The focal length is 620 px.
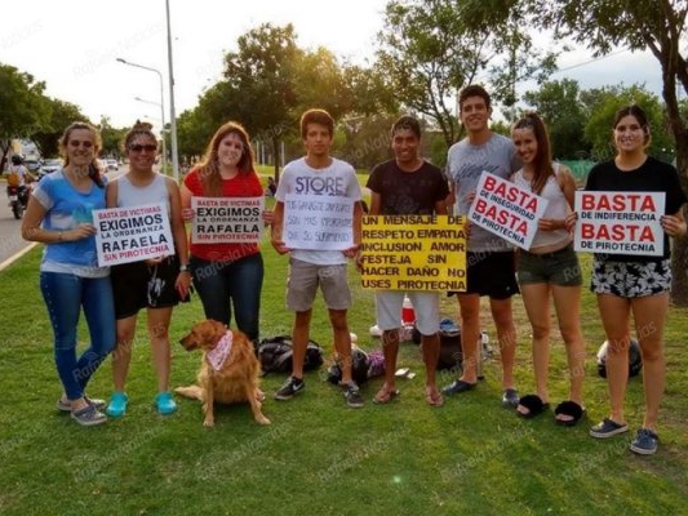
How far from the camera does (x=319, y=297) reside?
375 inches

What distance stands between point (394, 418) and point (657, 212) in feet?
8.06

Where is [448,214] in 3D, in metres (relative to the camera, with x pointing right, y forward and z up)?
(0.85, 5.01, 0.35)

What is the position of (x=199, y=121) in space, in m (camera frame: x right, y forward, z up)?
(-11.67, 50.16, 11.00)

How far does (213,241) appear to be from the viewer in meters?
4.92

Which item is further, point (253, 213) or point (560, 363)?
point (560, 363)

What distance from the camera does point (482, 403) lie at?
5.20 m

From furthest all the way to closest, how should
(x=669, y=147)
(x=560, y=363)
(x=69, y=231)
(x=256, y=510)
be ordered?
(x=669, y=147)
(x=560, y=363)
(x=69, y=231)
(x=256, y=510)

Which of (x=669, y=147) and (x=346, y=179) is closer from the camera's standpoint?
(x=346, y=179)

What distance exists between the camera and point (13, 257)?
13285 millimetres

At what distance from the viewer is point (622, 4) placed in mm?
7427

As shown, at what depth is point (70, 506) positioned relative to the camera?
12.2 feet

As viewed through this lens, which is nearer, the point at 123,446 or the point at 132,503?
the point at 132,503

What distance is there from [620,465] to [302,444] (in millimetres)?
2170

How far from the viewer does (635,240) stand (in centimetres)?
411

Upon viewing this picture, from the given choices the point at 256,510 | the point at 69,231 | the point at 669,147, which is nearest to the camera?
the point at 256,510

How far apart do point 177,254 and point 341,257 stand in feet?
4.33

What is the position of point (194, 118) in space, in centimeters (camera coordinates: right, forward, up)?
(-1374, 5701, 1286)

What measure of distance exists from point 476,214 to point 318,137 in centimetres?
139

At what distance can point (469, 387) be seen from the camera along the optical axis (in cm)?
552

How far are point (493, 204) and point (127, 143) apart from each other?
2791 millimetres

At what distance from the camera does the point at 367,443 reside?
4.49m

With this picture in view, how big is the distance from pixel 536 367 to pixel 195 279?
2838 millimetres
